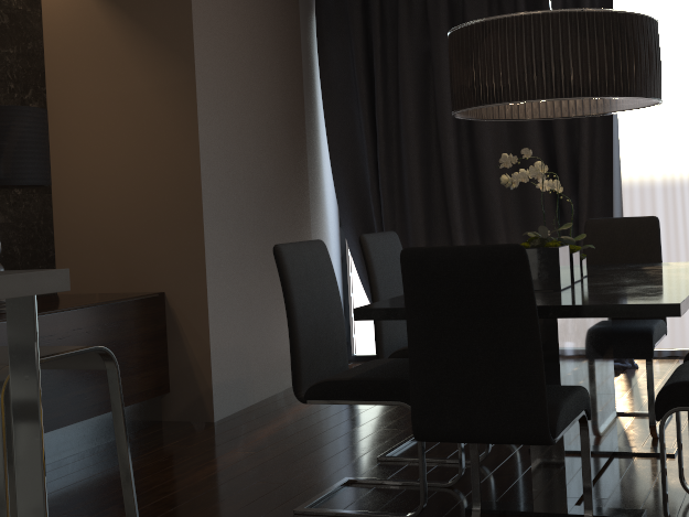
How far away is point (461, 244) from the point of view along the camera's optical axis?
6.21 m

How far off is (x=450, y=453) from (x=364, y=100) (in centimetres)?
298

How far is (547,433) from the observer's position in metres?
2.63

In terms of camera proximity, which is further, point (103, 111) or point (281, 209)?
point (281, 209)

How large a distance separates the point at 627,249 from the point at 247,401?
2318 millimetres

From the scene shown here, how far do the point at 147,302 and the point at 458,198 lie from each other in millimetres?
2086

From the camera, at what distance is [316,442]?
4632 millimetres

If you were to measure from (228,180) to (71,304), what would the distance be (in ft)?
3.56

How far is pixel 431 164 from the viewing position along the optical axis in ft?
21.0

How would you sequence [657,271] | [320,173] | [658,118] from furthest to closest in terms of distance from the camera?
[320,173]
[658,118]
[657,271]

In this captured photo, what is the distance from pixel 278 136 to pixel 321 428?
1974 mm

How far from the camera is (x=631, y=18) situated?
324cm

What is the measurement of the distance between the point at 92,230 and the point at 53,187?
1.14ft

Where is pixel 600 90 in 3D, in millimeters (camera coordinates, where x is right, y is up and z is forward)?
(866, 570, 3197)

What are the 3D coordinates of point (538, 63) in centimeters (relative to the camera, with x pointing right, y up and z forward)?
(65, 66, 321)

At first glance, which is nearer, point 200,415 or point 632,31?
point 632,31

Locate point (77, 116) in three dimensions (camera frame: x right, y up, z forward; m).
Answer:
(-1.44, 0.78, 5.54)

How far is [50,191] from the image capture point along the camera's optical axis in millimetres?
5640

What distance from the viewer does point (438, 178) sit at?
21.0 ft

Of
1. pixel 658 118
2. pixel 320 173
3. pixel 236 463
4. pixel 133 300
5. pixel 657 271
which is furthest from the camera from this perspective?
pixel 320 173

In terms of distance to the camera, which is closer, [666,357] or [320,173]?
[666,357]

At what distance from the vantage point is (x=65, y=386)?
186 inches

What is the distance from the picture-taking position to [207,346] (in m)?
5.26
